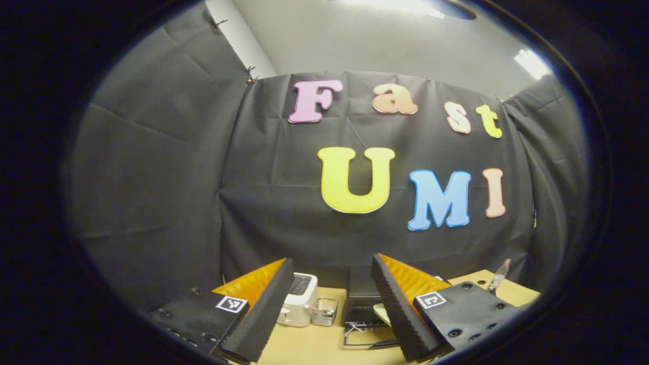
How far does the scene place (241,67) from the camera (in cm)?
83.8

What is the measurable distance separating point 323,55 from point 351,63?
0.40 metres

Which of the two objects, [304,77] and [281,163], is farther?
[304,77]

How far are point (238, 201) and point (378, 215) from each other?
2.194 feet

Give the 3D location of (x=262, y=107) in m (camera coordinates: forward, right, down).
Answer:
(0.921, -0.383, -0.520)

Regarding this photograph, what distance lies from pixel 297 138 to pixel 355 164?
0.34 meters

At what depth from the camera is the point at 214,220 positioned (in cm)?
71.2

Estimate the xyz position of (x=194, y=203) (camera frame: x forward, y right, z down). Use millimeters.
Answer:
(603, -571, 107)

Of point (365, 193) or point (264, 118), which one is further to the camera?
point (264, 118)

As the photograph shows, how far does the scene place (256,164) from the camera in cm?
83.0

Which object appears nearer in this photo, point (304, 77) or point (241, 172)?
point (241, 172)

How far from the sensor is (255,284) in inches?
3.68

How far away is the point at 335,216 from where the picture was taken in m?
0.74

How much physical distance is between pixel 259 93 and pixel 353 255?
1.21 m

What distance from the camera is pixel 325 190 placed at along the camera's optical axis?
2.537ft

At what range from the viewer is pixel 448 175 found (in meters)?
0.72

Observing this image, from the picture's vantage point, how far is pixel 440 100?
31.35 inches

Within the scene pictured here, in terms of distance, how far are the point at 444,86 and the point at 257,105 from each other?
49.74 inches

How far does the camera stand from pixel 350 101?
2.904 ft

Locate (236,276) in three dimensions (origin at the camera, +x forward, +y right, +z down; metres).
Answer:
(0.720, -0.477, 0.573)

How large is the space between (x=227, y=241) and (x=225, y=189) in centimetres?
30.6
